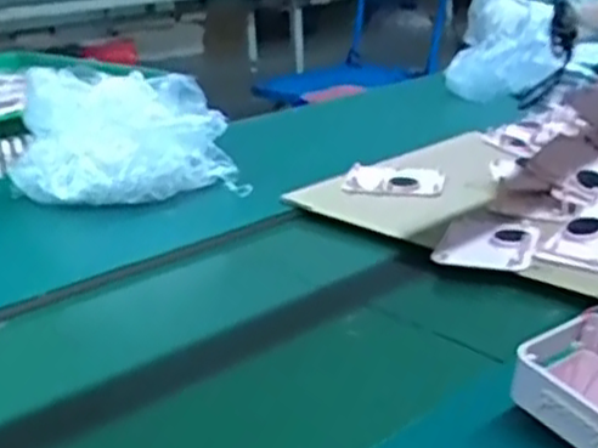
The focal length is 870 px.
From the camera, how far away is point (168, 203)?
42.67 inches

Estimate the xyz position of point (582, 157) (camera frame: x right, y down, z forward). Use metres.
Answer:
(0.330, -0.078, 1.004)

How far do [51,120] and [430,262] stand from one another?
1.712ft

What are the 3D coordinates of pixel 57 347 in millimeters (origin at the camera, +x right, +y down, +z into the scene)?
(-236, 121, 852)

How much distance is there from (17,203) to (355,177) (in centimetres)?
43.4

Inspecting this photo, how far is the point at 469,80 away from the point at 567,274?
84.5cm

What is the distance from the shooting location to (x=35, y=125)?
109.5 centimetres

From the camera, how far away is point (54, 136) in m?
1.09

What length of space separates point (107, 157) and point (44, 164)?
0.270 feet

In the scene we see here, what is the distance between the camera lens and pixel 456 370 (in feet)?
2.45

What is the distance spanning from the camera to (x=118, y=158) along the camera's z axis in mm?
1084

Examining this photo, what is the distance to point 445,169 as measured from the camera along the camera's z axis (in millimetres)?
1153

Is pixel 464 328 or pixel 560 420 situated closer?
pixel 560 420

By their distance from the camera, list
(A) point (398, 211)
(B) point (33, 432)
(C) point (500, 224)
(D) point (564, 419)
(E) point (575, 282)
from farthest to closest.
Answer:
1. (A) point (398, 211)
2. (C) point (500, 224)
3. (E) point (575, 282)
4. (B) point (33, 432)
5. (D) point (564, 419)

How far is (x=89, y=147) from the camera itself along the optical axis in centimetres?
109.1

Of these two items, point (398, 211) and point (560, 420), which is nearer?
point (560, 420)

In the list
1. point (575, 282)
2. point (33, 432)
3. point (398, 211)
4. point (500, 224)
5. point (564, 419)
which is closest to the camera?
point (564, 419)

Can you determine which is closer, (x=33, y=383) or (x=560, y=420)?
(x=560, y=420)

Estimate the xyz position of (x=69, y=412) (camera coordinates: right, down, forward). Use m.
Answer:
(-0.195, 0.160, 0.740)

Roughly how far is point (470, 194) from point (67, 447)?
22.38 inches

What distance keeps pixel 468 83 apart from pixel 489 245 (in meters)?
0.80

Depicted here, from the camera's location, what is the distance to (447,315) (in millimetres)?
777

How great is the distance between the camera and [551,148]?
1.05m
